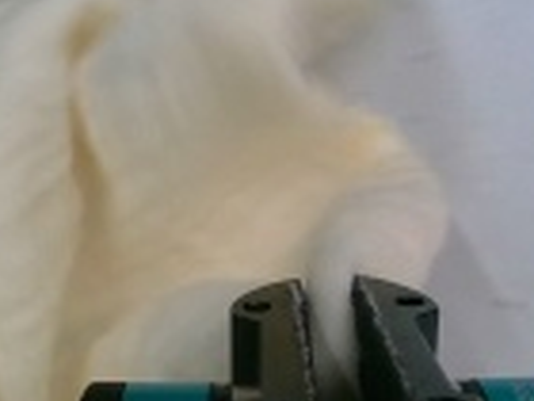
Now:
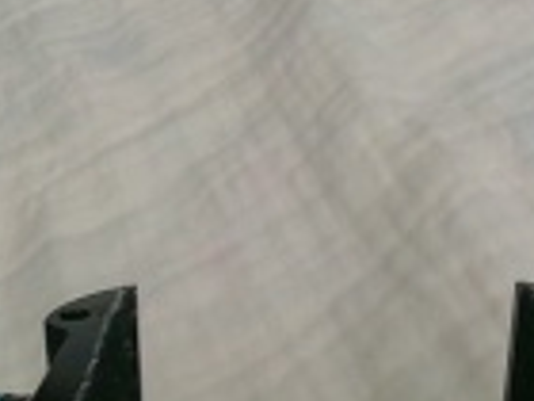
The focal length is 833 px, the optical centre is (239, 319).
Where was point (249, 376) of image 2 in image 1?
out of view
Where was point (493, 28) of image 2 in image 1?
out of view
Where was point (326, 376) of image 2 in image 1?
out of view
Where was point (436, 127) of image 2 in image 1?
out of view
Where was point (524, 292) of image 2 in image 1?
on the gripper
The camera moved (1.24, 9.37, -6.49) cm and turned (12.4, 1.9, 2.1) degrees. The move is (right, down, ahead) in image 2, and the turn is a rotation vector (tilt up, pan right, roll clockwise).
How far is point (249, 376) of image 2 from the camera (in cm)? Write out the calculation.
Match in image 1: out of view, so can't triangulate
Depth by eye ≈ 15.2 cm
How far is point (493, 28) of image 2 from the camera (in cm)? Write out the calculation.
Match in image 1: out of view, so can't triangulate
Depth by eye ≈ 19.7 cm
